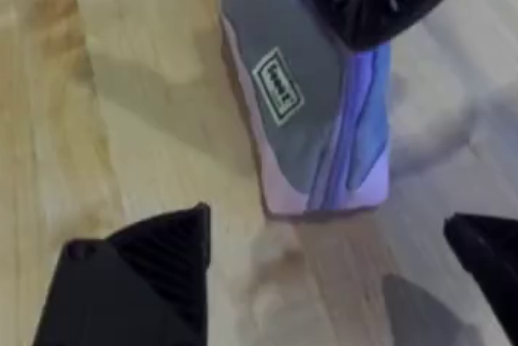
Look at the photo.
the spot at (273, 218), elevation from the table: 0.0 cm
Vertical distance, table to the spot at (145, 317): 18.5 cm
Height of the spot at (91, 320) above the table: 18.6 cm
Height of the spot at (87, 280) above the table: 18.0 cm
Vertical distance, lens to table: 28.2 cm
